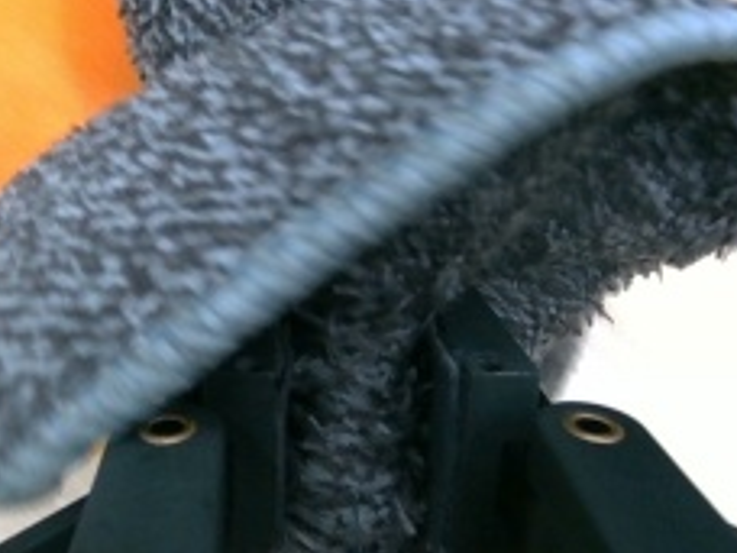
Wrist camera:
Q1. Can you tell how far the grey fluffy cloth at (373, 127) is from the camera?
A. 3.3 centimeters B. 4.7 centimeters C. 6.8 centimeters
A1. C.

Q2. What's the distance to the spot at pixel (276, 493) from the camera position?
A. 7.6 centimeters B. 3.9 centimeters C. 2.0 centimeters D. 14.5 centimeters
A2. A.

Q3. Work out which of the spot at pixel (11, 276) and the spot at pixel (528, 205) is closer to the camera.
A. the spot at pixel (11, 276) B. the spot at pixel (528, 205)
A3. A.

